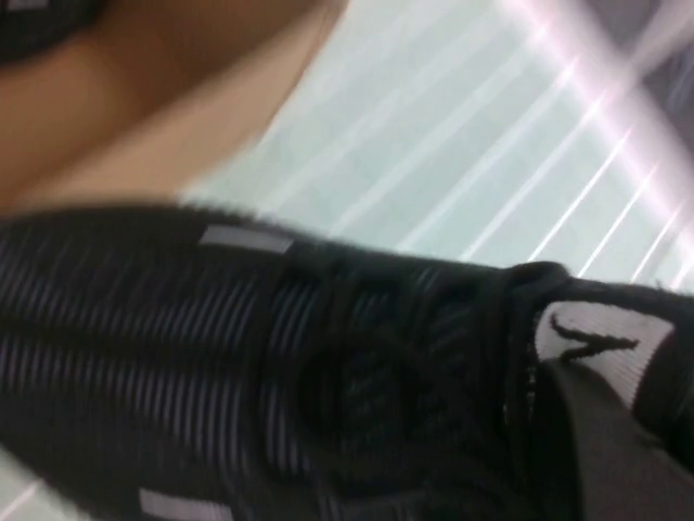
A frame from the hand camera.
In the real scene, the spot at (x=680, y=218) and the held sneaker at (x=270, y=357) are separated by 55.4 centimetres, point to point.
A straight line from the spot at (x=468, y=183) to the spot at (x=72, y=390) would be 38.3 centimetres long.
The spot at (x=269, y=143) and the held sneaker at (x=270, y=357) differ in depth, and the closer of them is the held sneaker at (x=270, y=357).
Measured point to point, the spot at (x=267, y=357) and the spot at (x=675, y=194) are 56.7 centimetres apart.
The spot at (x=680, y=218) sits 58.3 centimetres from the camera.
